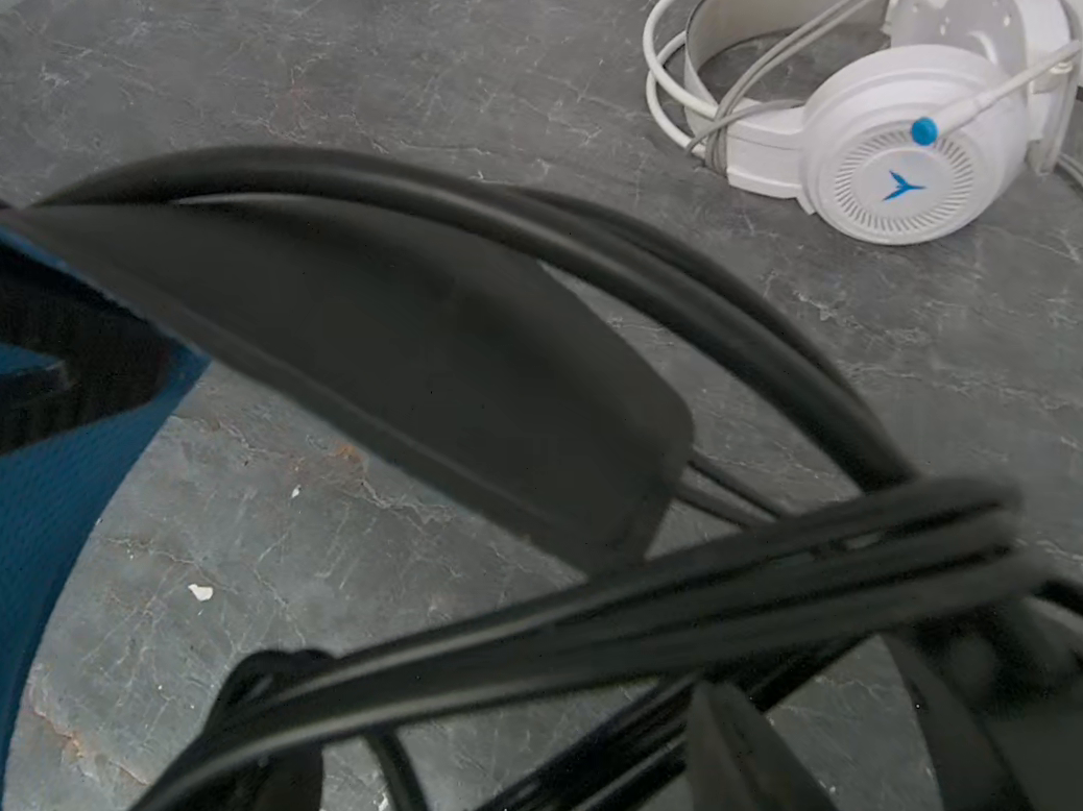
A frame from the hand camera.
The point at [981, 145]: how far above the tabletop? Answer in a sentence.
It's 7.7 centimetres up.
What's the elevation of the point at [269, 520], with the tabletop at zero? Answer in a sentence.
Its height is 0.0 centimetres.
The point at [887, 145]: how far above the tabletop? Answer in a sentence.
It's 7.0 centimetres up.
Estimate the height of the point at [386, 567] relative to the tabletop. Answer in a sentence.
It's 0.0 centimetres up.
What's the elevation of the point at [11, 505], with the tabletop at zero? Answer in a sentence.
Its height is 19.5 centimetres.
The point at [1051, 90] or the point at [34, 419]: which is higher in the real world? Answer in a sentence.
The point at [34, 419] is higher.
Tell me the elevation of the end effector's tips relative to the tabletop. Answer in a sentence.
The drop is 19.8 centimetres.
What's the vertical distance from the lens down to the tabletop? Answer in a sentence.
It's 30.4 centimetres up.
